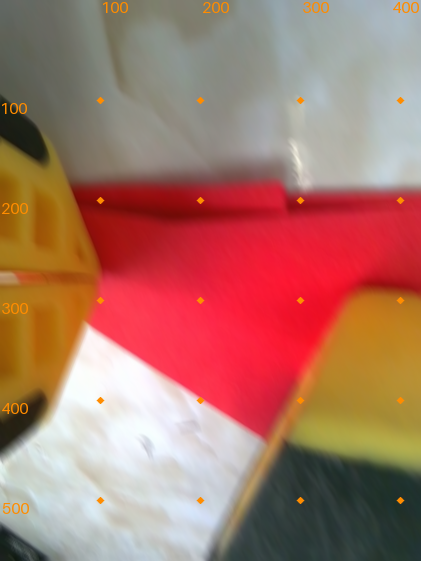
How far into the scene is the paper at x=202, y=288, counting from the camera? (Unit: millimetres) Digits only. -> 88
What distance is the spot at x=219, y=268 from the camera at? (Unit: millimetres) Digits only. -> 83
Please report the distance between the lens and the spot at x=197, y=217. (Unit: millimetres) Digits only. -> 76
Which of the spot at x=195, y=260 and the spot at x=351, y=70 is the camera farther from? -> spot at x=195, y=260
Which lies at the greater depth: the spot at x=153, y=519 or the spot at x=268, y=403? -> spot at x=153, y=519
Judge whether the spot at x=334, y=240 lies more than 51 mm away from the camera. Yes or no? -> yes
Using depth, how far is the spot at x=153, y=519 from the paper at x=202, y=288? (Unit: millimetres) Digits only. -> 190
